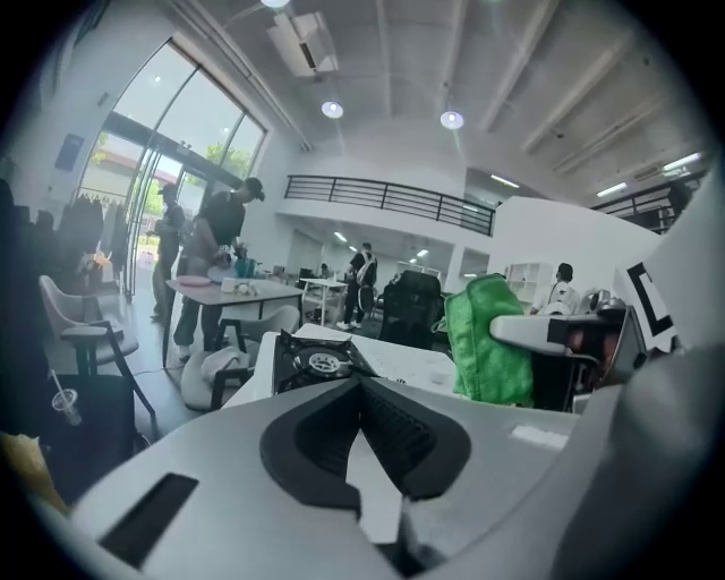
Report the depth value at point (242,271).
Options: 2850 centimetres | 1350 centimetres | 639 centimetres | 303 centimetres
303 centimetres
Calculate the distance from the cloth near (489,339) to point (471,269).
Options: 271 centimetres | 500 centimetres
500 centimetres
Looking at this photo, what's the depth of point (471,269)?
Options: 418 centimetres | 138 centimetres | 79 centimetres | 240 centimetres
418 centimetres
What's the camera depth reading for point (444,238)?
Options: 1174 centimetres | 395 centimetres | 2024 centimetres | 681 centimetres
395 centimetres
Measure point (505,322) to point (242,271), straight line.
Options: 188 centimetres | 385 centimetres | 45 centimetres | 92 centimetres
385 centimetres
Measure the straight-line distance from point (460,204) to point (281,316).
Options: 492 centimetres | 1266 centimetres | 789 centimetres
492 centimetres
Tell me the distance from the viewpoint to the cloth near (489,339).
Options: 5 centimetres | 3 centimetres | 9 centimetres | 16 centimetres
16 centimetres
